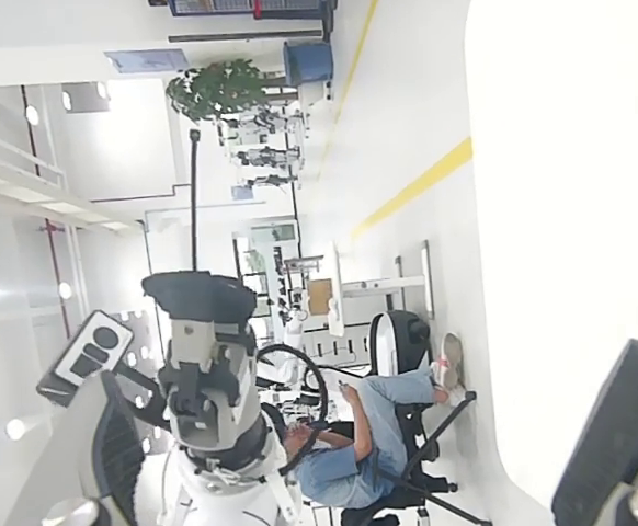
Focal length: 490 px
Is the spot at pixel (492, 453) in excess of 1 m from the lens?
yes
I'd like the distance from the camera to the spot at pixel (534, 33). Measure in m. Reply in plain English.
The range from the camera to the spot at pixel (534, 33) is 0.48 m.
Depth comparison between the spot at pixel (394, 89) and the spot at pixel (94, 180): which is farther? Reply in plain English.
Looking at the spot at pixel (394, 89) and the spot at pixel (94, 180), the one further back is the spot at pixel (94, 180).
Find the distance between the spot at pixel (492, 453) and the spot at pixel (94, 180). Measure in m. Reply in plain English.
The actual distance between the spot at pixel (492, 453) and the spot at pixel (94, 180) is close to 6.61 m.
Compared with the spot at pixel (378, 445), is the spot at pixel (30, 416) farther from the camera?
yes
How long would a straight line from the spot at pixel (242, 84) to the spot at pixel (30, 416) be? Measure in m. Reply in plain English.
The estimated distance from the spot at pixel (30, 416) to the spot at pixel (242, 84) is 4.50 m.
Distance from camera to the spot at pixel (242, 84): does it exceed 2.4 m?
yes
